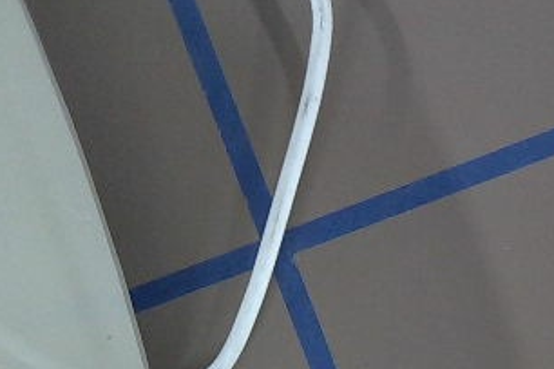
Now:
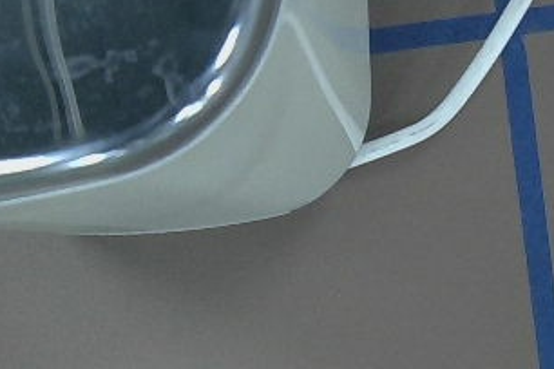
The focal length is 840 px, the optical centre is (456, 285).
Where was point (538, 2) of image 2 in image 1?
[294, 223]
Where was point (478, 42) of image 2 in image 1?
[247, 276]
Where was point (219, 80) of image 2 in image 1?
out of view
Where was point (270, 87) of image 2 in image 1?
out of view
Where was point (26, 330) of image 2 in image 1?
out of view
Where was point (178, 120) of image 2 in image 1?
out of view
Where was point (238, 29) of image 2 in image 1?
out of view
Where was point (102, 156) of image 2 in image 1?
out of view
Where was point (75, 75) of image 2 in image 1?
out of view
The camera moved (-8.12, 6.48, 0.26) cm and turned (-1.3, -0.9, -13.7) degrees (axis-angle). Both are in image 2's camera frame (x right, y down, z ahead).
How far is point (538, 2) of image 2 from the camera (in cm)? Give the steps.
Match in image 1: (294, 223)
Lens distortion: small
Corrected for the turn = (294, 223) rotated by (1.3, 0.9, 13.7) degrees = (329, 169)
Shift in x = 329 - 538 = -209 px
Pixels from centre = 329 - 456 = -127 px
Depth = (focal length * move right - pixels from centre * move ahead) / shift = (840 * (-8.12) - (-127) * 0.26) / (-209) = (-6820.8 - (-33.02)) / (-209) = -6787.78 / (-209) = 32.5 cm
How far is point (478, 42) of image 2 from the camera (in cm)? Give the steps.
Match in image 1: (247, 276)
Lens distortion: small
Corrected for the turn = (247, 276) rotated by (1.3, 0.9, 13.7) degrees = (271, 210)
Shift in x = 271 - 478 = -207 px
Pixels from centre = 271 - 456 = -185 px
Depth = (focal length * move right - pixels from centre * move ahead) / shift = (840 * (-8.12) - (-185) * 0.26) / (-207) = (-6820.8 - (-48.1)) / (-207) = -6772.7 / (-207) = 32.7 cm
